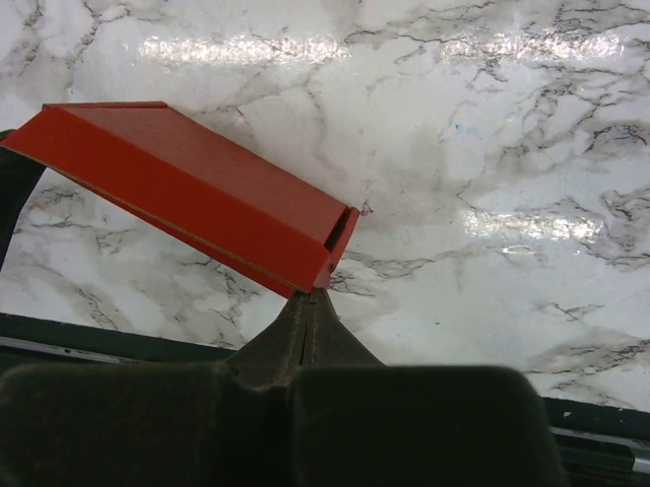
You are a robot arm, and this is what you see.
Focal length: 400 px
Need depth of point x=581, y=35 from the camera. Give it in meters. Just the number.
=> 0.180
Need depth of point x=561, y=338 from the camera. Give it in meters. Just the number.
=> 0.229
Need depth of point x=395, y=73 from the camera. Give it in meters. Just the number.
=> 0.200
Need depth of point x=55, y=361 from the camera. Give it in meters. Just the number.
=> 0.318
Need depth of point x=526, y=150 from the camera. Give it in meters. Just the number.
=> 0.200
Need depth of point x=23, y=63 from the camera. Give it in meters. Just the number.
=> 0.234
